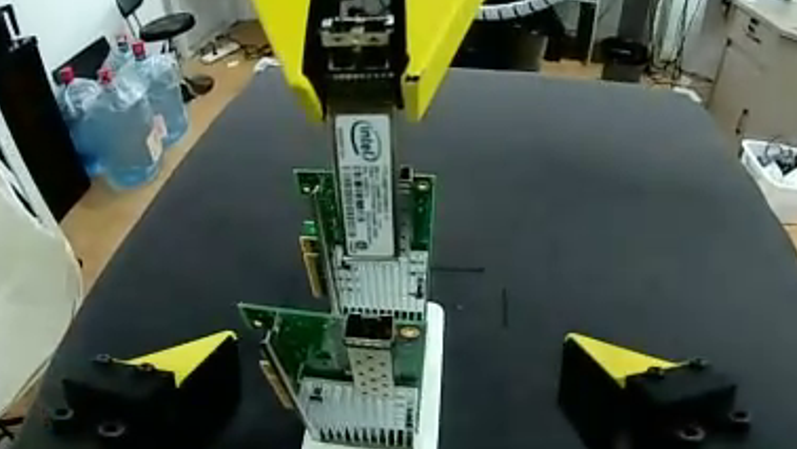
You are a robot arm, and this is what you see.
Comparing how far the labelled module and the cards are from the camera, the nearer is the labelled module.
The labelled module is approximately 14 mm in width.
